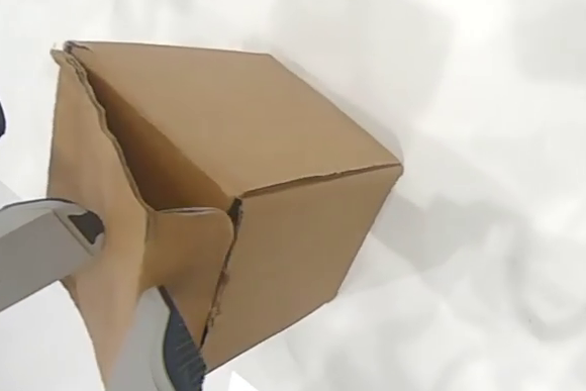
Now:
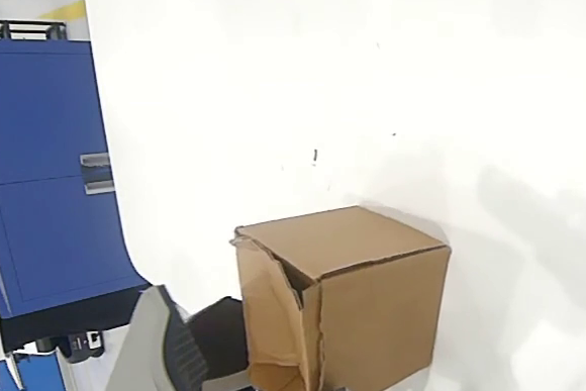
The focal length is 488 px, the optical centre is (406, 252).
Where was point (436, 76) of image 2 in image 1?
out of view
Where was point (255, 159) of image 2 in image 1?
out of view
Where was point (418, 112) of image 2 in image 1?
out of view
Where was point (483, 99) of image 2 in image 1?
out of view
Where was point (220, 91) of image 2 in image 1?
out of view
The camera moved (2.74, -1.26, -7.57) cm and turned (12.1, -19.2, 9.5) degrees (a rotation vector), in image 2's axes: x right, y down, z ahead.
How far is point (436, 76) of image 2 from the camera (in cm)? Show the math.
Match in image 1: out of view, so can't triangulate
Depth ≈ 23.6 cm
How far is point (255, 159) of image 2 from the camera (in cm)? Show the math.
Match in image 1: out of view, so can't triangulate
Depth ≈ 37.2 cm
